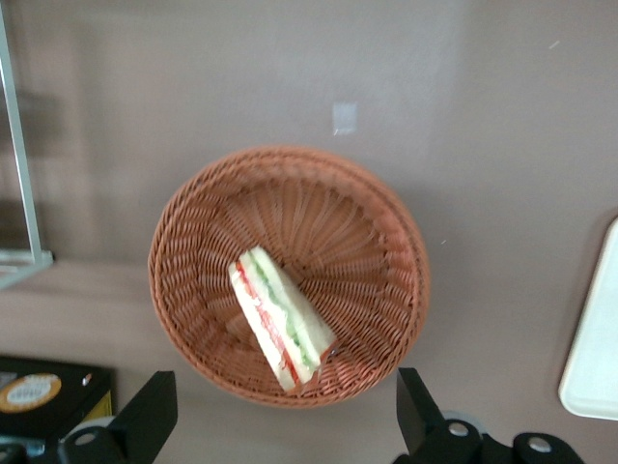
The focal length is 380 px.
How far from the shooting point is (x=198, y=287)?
45.0cm

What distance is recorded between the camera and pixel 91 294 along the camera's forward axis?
477mm

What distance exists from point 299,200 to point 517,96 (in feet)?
0.819

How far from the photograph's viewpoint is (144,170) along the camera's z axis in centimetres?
42.8

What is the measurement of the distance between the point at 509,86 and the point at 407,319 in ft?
0.862

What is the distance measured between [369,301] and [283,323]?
0.122 metres

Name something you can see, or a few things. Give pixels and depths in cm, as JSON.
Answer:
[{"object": "basket", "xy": [192, 232], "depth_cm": 42.0}, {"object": "sandwich", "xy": [279, 325], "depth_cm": 36.5}]

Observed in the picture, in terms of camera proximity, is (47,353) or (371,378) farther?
(47,353)

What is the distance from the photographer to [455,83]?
1.258 ft

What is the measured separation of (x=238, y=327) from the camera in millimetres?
460

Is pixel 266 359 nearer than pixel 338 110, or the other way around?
pixel 338 110

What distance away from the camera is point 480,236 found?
16.67 inches

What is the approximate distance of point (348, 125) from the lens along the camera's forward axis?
401 mm

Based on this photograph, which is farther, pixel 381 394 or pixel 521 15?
pixel 381 394

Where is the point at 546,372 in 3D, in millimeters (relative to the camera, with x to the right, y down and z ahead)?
(291, 168, 463)

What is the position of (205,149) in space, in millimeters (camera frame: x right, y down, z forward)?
(-119, -98, 417)

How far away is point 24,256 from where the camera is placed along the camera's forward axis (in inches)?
18.09

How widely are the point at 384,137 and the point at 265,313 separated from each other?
22.4cm
